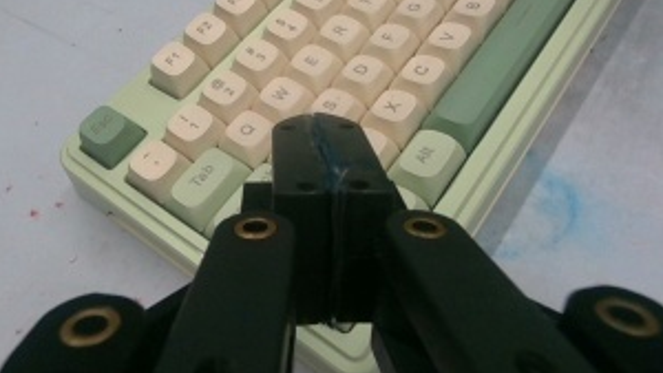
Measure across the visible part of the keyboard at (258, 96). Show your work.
Physical size ≈ 18.9 cm
Edge pixels: (77, 122), (587, 49)
Size in the image = √((587 - 77)² + (122 - 49)²) = 515 px
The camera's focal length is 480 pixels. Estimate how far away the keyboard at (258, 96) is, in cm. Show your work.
Depth = focal length × physical size / size in the image = 480 × 18.9 / 515 = 17.6 cm
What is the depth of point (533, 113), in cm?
16.0
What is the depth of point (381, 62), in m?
0.173
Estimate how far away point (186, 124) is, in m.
0.170
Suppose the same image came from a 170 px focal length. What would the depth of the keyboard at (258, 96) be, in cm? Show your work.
Depth = focal length × physical size / size in the image = 170 × 18.9 / 515 = 6.2 cm
